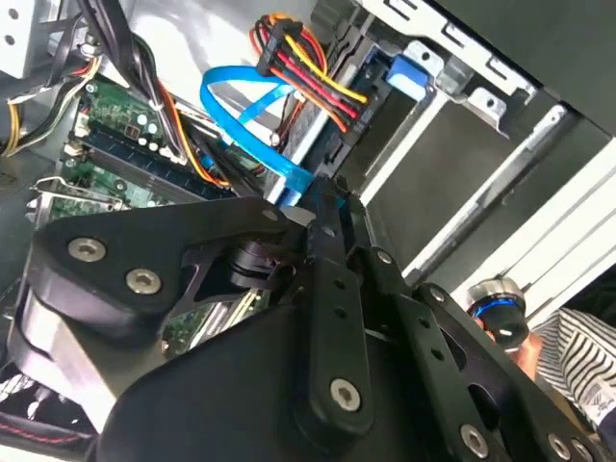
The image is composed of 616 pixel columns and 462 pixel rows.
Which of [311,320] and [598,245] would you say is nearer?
[311,320]

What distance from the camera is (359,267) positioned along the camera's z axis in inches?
4.96

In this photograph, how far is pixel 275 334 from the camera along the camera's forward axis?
7.7 centimetres

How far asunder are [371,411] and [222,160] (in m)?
0.230

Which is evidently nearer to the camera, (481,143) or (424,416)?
(424,416)

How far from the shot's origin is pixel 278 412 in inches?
2.48

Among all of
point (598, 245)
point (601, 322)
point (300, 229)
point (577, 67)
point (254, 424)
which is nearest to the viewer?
point (254, 424)

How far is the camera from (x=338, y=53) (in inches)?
8.58

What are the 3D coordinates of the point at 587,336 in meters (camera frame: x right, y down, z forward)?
(0.485, 0.185, 0.651)

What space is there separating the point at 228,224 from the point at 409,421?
0.198 ft

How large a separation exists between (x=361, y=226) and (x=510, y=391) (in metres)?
0.070

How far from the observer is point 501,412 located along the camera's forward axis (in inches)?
3.56

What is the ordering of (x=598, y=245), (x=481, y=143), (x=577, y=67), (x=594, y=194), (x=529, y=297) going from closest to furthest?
(x=577, y=67), (x=481, y=143), (x=594, y=194), (x=598, y=245), (x=529, y=297)

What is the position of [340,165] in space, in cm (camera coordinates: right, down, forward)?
(1.6, -3.1, 18.4)

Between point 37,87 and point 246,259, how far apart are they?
8.08 inches

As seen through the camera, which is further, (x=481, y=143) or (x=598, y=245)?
(x=598, y=245)

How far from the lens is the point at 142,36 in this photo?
0.290 metres

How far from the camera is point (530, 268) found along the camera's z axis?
0.416 metres

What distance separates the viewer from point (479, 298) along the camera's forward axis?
0.416 m

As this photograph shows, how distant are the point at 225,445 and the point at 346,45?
0.690 ft

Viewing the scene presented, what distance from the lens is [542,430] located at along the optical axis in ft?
0.261

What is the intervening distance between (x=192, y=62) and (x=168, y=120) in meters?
0.077

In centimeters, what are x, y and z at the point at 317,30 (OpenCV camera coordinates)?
(0.8, -15.0, 28.6)
